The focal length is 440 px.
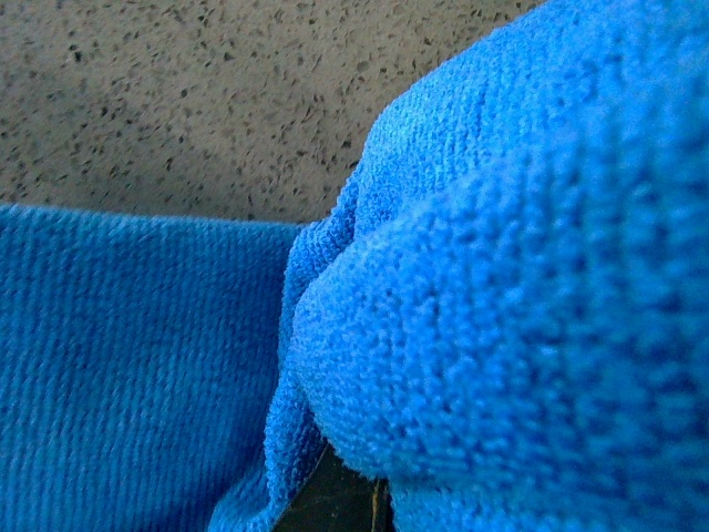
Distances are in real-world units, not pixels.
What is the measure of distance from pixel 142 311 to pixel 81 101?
7.2 cm

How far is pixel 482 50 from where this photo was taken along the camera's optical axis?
0.068 meters

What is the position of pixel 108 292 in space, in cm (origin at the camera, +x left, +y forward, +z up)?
(5.1, 9.1, -0.4)

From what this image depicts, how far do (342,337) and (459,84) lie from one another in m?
0.043

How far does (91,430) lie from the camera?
0.088 metres

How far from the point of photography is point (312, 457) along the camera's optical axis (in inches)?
3.01

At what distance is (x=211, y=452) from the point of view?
0.094 m

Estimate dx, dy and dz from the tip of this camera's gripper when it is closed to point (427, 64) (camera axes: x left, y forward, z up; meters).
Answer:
(-0.012, 0.020, 0.079)

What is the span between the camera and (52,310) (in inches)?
3.36

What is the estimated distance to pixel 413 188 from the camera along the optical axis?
0.222 feet

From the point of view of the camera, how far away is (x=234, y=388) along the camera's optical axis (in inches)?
3.79

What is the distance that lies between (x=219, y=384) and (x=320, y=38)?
3.73 inches

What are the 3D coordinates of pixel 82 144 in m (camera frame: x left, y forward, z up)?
(0.076, 0.122, 0.036)

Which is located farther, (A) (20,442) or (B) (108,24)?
(B) (108,24)

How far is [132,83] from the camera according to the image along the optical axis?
4.84 inches

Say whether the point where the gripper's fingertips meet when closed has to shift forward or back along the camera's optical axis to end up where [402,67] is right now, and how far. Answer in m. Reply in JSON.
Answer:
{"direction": "forward", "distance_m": 0.021}

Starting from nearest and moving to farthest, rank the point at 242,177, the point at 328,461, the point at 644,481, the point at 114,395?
the point at 644,481 < the point at 328,461 < the point at 114,395 < the point at 242,177

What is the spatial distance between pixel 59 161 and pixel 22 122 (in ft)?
0.052

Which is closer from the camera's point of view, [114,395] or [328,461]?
[328,461]

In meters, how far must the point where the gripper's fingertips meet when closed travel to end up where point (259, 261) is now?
0.041

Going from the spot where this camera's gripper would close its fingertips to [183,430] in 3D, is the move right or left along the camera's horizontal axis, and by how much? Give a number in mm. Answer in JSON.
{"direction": "left", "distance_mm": 44}

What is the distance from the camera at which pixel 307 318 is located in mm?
67

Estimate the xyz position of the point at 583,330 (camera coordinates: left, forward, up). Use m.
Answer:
(-0.023, 0.044, -0.006)

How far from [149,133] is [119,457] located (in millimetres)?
84

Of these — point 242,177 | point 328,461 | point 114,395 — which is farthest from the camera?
point 242,177

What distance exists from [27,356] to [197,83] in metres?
0.081

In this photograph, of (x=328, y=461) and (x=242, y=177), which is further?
(x=242, y=177)
